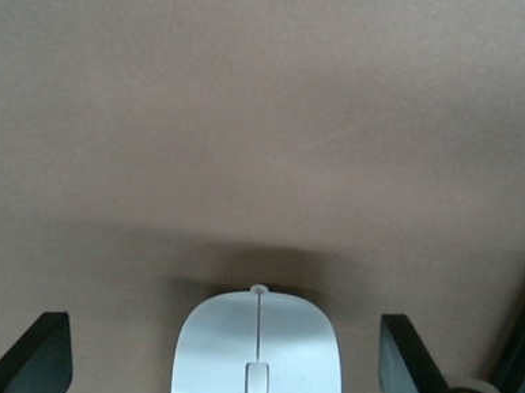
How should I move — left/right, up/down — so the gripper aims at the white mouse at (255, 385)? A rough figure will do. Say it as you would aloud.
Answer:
Right nine millimetres, down thirteen millimetres
